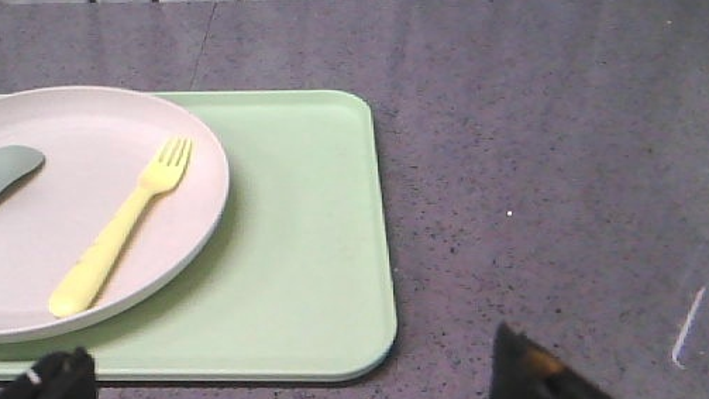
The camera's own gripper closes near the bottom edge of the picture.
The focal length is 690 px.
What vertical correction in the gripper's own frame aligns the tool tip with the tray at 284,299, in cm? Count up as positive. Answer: -11.2
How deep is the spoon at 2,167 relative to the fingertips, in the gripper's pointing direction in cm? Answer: 34.6
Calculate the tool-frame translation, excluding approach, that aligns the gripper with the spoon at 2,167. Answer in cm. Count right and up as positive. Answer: (-18.8, -6.8)
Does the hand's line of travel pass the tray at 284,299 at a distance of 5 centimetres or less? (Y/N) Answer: N
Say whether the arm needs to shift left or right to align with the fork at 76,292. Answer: left
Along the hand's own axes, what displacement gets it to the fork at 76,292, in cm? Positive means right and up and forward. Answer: (-11.6, -11.2, 25.1)
